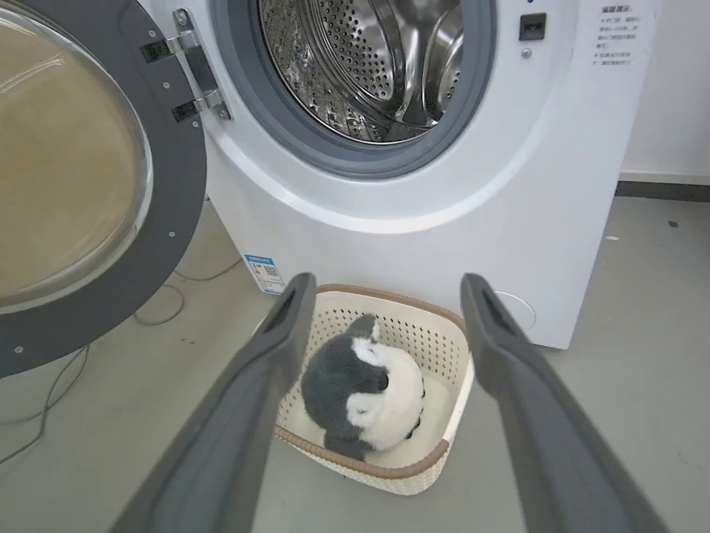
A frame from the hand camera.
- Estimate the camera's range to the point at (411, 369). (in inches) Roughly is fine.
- 20 inches
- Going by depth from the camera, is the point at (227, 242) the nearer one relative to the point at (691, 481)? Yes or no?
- No
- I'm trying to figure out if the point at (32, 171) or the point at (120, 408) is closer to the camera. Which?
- The point at (32, 171)
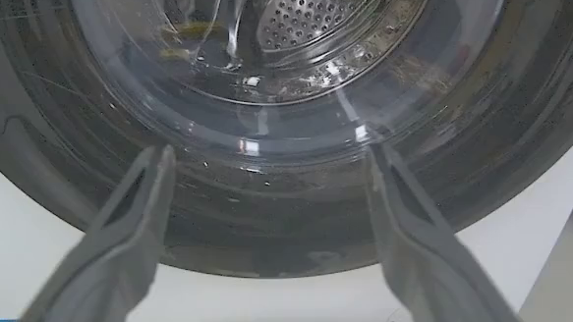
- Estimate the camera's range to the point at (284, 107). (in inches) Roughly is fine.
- 17 inches
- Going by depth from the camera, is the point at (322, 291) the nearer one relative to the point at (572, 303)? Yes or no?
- Yes
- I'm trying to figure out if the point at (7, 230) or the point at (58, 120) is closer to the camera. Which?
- The point at (58, 120)
